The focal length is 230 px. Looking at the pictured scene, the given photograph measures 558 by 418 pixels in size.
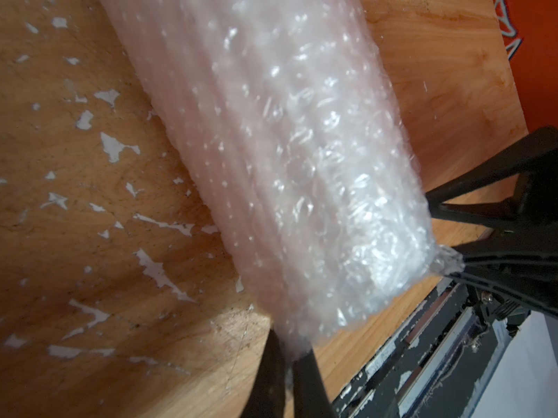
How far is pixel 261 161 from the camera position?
0.207 feet

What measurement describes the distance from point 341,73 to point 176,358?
13.8 cm

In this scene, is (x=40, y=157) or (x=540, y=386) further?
(x=540, y=386)

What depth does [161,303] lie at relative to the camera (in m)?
0.120

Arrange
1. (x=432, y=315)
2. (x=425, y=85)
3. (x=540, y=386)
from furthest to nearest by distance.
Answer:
1. (x=540, y=386)
2. (x=425, y=85)
3. (x=432, y=315)

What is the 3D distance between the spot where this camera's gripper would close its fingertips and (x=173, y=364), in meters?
0.066

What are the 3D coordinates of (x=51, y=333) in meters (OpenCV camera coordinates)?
(-0.093, 0.048, 0.103)

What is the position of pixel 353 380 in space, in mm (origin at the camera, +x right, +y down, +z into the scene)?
(56, 118, 173)

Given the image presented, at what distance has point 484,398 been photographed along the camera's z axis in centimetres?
24.8

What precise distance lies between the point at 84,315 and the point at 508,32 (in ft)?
2.341

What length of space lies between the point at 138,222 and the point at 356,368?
0.172 metres

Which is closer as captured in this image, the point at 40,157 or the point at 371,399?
the point at 40,157

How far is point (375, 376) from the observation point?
183 millimetres

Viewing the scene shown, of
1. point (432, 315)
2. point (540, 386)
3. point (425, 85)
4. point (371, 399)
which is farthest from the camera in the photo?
point (540, 386)

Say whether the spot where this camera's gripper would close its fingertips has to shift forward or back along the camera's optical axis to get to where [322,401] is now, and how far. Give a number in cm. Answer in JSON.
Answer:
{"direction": "back", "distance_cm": 3.5}

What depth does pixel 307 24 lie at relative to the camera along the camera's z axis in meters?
0.061

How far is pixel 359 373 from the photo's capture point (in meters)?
0.176

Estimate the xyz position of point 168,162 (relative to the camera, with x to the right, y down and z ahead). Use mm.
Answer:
(-58, -23, 127)

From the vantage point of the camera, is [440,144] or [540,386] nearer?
[440,144]

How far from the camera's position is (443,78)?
26.7 cm

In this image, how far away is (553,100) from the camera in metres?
0.404

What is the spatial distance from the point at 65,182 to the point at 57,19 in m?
0.071

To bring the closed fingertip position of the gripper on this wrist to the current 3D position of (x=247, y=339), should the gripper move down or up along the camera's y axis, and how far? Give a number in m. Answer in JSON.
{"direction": "down", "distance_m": 0.022}

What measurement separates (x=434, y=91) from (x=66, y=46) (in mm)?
315

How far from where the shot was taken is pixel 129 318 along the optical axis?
0.375 ft

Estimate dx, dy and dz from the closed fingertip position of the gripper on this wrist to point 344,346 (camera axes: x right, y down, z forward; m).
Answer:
(0.043, 0.045, 0.073)
